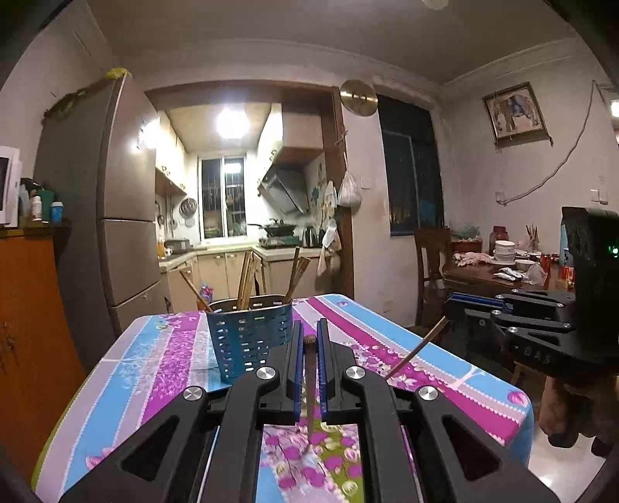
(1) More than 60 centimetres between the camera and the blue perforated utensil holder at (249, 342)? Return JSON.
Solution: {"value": false}
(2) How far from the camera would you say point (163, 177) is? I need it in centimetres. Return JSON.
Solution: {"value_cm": 202.3}
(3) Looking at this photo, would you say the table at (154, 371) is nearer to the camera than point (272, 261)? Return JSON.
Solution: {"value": true}
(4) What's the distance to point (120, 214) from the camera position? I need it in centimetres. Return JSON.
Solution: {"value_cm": 76.8}
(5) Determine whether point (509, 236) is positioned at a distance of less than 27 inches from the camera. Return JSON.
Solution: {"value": false}
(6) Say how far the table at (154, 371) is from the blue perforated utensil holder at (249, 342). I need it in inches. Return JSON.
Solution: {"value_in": 9.5}
